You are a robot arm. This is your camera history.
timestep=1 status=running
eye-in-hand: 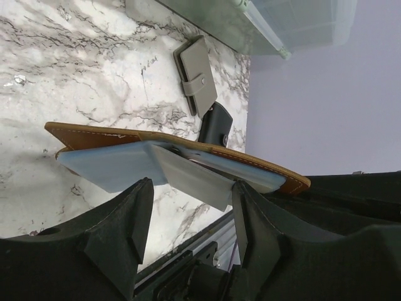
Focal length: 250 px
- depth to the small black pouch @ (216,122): 430 mm
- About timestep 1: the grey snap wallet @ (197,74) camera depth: 364 mm
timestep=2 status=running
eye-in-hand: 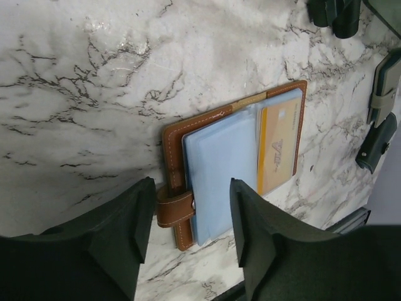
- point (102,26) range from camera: 108 mm
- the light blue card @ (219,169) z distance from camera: 169 mm
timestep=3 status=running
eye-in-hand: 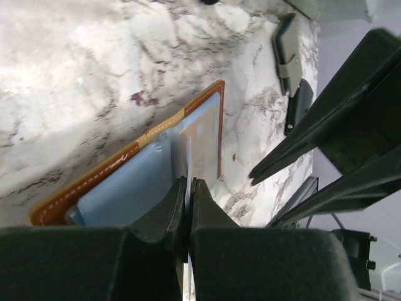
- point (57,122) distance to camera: 124 mm
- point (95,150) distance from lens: 143 mm
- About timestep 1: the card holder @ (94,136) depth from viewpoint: 141 mm
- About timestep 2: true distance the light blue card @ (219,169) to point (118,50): 95 mm
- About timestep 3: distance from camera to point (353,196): 169 mm
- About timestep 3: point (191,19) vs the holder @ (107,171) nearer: the holder @ (107,171)
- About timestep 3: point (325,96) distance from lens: 165 mm
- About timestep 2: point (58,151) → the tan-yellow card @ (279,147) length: 176 mm
